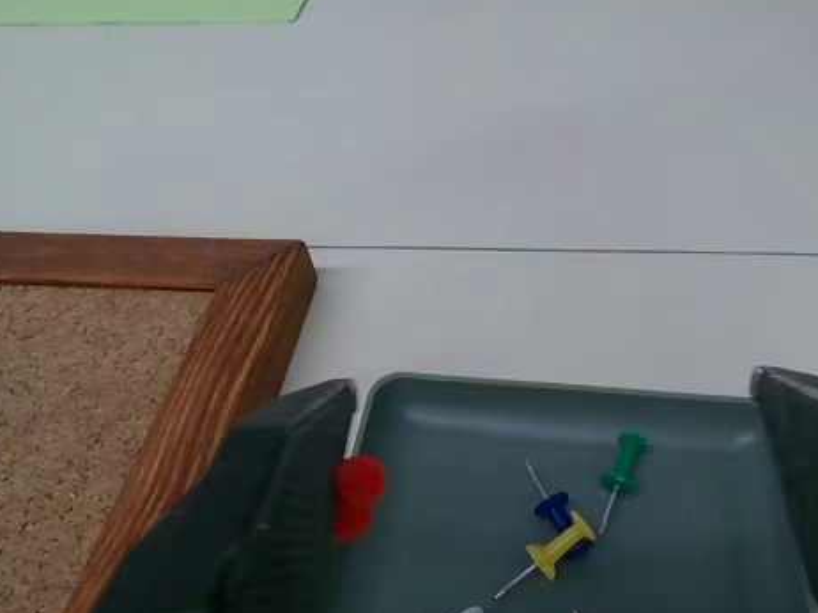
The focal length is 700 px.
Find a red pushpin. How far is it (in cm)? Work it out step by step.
Pixel: (358, 493)
Opposite edges: (358, 538), (361, 455)
Span in the image = √((361 - 358)² + (538 - 455)²) = 83 px
Real span ≈ 1.1 cm
Distance = focal length × real span / span in the image = 700 × 1.1 / 83 = 9.3 cm
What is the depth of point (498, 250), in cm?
21.2
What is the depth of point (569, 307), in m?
0.20
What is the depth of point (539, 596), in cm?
14.9
